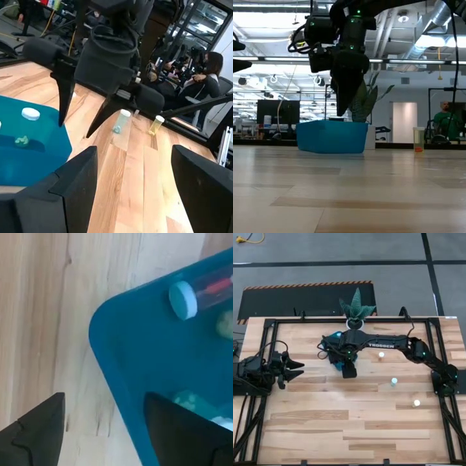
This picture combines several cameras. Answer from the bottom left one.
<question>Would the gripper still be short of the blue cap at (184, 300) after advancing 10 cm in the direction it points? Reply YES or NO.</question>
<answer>NO</answer>
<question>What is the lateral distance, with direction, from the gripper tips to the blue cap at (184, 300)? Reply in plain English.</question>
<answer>It comes to 5.6 cm right.</answer>
